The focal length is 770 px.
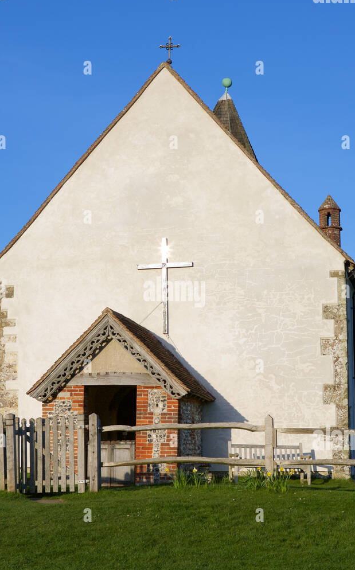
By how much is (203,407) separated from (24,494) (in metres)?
6.20

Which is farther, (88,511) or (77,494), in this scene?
(77,494)

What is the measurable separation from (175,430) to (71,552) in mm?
7196

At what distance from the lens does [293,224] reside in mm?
20054

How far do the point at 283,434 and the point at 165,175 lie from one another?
763cm

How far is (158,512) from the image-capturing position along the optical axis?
12426mm

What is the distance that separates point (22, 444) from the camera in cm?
1524

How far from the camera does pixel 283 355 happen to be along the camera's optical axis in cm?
1968

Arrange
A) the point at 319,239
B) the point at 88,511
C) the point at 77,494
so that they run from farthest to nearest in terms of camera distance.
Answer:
the point at 319,239 > the point at 77,494 > the point at 88,511

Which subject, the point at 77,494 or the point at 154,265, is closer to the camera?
the point at 77,494

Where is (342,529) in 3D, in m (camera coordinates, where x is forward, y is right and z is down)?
(11.64, 2.52, 3.74)

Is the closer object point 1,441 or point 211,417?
point 1,441

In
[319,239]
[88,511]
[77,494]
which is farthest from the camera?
[319,239]

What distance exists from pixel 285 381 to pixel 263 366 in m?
0.70

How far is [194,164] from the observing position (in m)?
21.1

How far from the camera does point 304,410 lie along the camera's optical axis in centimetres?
1939

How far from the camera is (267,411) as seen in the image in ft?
64.3

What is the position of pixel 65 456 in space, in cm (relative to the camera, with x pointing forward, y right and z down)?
(1523, -223, 341)

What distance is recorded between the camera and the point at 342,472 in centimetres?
1883

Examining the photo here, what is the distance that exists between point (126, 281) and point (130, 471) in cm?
585

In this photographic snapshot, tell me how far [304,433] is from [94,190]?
8762 mm

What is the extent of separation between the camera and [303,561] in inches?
392

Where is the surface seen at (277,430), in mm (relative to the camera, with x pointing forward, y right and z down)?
(18576, 2436, 3526)
